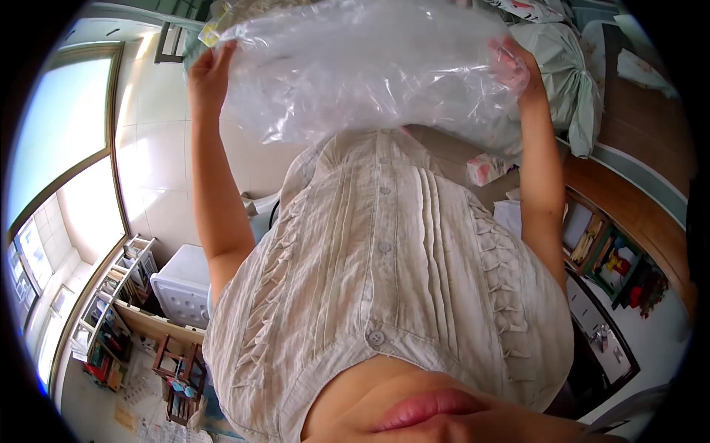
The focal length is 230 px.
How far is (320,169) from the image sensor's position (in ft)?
1.221

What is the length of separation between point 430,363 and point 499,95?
327 millimetres

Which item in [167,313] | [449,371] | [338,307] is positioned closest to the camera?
[449,371]

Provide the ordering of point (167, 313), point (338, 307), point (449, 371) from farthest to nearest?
point (167, 313) > point (338, 307) > point (449, 371)

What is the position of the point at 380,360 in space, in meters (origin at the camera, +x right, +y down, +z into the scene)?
(0.017, 0.099, 0.152)

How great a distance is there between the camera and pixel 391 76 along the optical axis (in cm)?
29.0

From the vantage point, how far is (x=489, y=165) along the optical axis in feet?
4.319

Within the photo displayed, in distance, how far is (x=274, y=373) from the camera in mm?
158

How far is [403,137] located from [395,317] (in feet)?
1.173

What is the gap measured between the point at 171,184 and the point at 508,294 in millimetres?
2931

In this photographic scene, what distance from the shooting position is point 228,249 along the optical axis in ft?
0.961

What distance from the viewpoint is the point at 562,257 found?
222 mm

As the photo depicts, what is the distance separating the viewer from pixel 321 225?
0.252 metres

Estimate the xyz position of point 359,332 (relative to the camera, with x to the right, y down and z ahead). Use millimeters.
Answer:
(1, 81, 166)

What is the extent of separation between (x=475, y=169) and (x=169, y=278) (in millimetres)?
2137

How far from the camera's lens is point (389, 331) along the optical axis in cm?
16.3

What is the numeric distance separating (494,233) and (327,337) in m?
0.200

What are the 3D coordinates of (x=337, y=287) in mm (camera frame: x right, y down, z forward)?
(-19, 52, 202)

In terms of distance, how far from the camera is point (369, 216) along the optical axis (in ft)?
0.858

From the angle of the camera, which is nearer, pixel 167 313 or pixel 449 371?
pixel 449 371

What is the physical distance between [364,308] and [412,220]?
0.403 ft

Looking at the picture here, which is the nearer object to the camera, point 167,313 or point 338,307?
point 338,307
